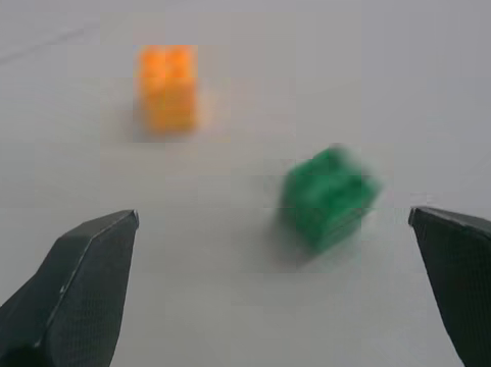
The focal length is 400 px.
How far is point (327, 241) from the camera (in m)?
0.181
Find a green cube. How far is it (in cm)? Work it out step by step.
Location: (327, 198)
Edge pixels: (293, 167), (355, 229)
Size in the image = √((355 − 293)² + (229 − 167)²) = 88 px
True size ≈ 4.0 cm
Depth = focal length × true size ÷ size in the image = 400 × 4.0 ÷ 88 = 18.2 cm
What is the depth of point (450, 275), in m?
0.083
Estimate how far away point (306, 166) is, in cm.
17.9
